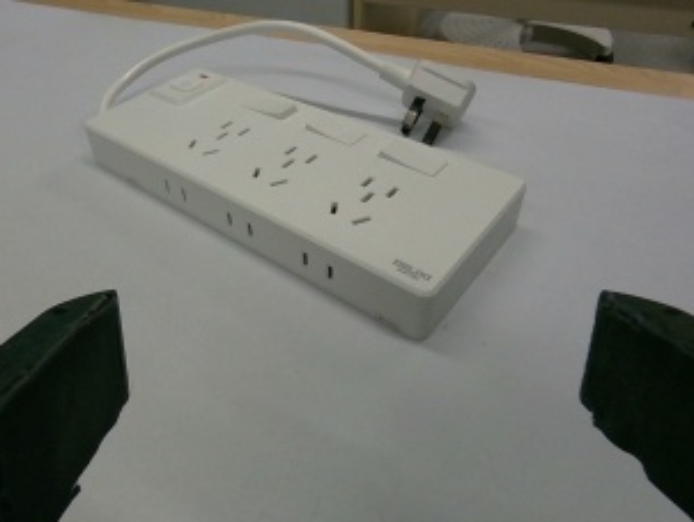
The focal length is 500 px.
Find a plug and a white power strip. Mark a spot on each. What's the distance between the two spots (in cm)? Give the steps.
Plug: at (437, 93), depth ~ 26.5 cm
White power strip: at (371, 210), depth ~ 20.3 cm
Offset across the image ~ 8.3 cm
Depth offset = 26.5 - 20.3 = 6.2 cm
Distance = sqrt(offset across the image**2 + depth offset**2) = sqrt(8.3**2 + 6.2**2) = 10.4 cm
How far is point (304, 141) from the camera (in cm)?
24.3
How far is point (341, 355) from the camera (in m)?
0.18
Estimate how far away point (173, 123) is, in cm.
26.3
